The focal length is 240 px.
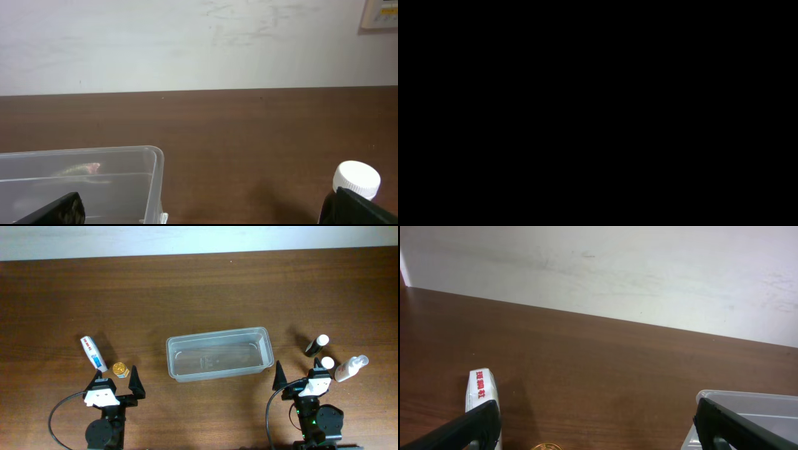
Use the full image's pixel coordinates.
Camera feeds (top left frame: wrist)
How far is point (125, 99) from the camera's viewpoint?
1.980 feet

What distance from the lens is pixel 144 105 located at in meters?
0.568

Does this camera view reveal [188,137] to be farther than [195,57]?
No

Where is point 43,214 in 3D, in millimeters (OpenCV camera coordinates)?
(-47, 31, 71)

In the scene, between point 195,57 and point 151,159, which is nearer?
point 151,159

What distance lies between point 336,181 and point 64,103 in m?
0.610

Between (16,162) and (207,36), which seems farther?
(207,36)

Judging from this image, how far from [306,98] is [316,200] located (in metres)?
0.313

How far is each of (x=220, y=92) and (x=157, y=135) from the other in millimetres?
229

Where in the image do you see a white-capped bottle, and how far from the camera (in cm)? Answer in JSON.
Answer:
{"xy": [356, 179], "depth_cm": 18.0}

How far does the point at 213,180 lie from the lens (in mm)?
340

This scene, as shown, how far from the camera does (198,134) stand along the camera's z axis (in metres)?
0.446

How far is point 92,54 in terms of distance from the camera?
23.99 inches

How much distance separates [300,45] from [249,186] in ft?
1.321

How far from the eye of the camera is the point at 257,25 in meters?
0.564

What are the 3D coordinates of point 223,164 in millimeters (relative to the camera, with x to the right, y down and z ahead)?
(38, 82, 369)

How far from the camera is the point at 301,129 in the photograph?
0.445 m

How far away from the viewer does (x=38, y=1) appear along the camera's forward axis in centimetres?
55.8
